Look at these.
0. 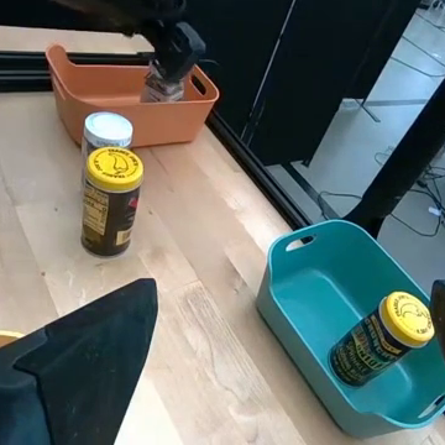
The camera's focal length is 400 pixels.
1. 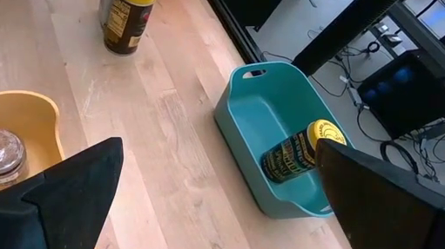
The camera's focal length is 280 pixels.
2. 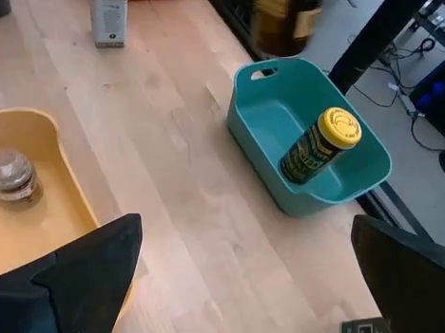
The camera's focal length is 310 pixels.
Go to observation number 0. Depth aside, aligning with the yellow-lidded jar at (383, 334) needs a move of 0.100 m right and 0.155 m down.
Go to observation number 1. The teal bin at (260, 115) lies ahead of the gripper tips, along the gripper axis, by 0.315 m.
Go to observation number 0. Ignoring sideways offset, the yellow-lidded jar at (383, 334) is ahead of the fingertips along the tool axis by 0.195 m.
